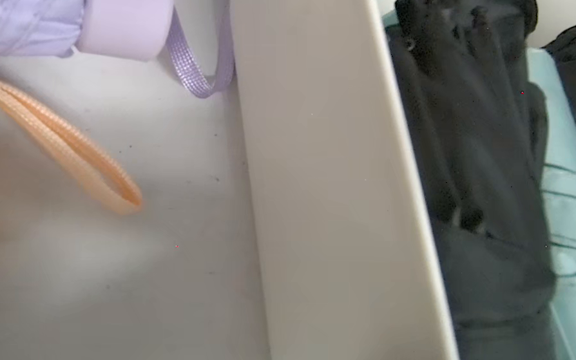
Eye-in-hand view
closer one (pixel (100, 190), pixel (38, 18)):
Pixel (38, 18)
closer one (pixel (26, 221), pixel (166, 116)):
Pixel (26, 221)
pixel (236, 344) distance to camera:
15 cm
lens-to-pixel (536, 100) distance:
13 cm
pixel (124, 268) depth (from camera):
13 cm
